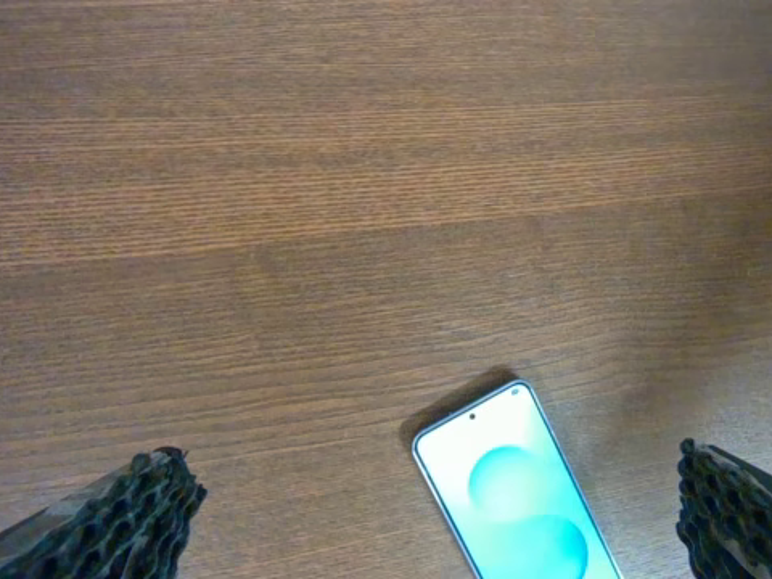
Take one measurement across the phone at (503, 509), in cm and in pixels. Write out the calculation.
True size ≈ 7.0 cm
Endpoints: (454, 533), (573, 476)
Size in pixels = sqrt((573 - 454)^2 + (533 - 476)^2) = 132 px
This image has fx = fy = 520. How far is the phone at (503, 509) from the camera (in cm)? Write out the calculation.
Depth = focal length * true size / size in pixels = 520 * 7.0 / 132 = 27.6 cm
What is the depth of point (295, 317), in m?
0.259
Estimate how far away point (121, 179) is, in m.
0.242
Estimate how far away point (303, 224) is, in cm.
25.9
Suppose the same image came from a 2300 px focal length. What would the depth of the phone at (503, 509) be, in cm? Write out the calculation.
Depth = focal length * true size / size in pixels = 2300 * 7.0 / 132 = 122.0 cm
